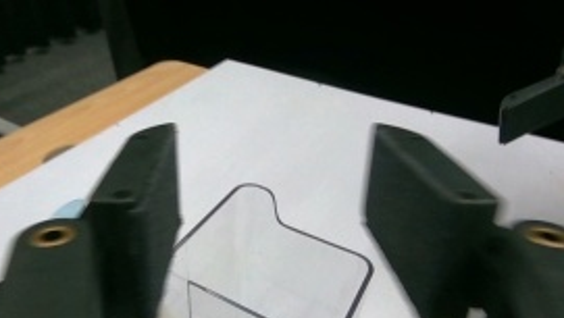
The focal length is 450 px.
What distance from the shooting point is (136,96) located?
51.5 centimetres

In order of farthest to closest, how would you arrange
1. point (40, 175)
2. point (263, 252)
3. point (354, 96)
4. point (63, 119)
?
point (354, 96) > point (63, 119) > point (40, 175) > point (263, 252)

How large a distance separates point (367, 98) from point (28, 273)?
0.475m

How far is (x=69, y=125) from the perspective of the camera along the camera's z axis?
452 mm

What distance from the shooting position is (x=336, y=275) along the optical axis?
0.190 meters

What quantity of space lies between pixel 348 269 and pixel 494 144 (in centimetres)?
31.4

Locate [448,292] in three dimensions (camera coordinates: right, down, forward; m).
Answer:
(0.031, 0.025, 0.087)

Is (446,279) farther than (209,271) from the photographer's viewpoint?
No

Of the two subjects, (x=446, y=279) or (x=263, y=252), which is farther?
(x=263, y=252)

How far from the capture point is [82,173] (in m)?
0.355

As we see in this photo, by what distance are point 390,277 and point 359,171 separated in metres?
0.119

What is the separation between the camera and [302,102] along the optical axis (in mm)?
492

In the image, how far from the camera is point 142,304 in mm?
84

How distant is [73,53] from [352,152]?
237.3cm

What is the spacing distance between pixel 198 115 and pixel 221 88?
0.067m

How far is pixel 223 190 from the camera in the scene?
354 millimetres

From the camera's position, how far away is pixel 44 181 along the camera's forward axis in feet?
1.120

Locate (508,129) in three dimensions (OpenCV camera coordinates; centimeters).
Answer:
(11.7, -1.5, 24.7)

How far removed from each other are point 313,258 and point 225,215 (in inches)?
1.65

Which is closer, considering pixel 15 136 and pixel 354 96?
pixel 15 136

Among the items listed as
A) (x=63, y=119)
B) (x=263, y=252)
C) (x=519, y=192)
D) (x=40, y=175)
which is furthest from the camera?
(x=63, y=119)

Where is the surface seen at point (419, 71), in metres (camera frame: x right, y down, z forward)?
(0.225, -0.144, 0.778)

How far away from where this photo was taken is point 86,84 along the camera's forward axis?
6.745ft
